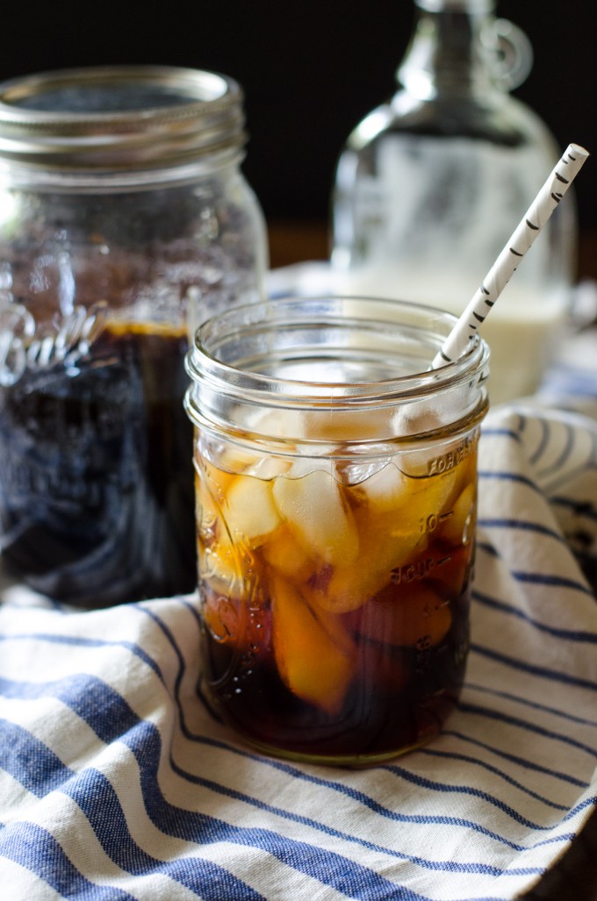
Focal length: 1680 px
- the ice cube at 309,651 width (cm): 2.1
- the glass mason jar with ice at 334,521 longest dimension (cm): 13.3
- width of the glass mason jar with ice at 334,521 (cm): 8.0
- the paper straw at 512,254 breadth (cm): 0.5
